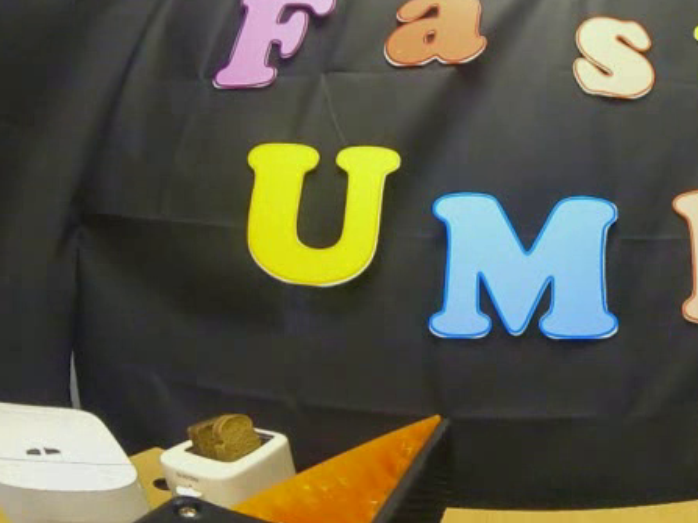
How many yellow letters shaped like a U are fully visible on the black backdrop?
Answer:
There is one yellow letter U.
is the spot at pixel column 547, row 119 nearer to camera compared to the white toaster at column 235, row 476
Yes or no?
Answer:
No
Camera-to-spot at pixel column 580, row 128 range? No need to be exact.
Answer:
I'd say 89 centimeters.
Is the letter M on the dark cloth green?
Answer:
No, the letter M is blue.
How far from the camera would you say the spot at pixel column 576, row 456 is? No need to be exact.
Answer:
I'd say 79 centimeters.
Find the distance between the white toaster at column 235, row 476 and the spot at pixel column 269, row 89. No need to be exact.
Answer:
Roughly 89 centimeters in a straight line.
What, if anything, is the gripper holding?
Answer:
Nothing.
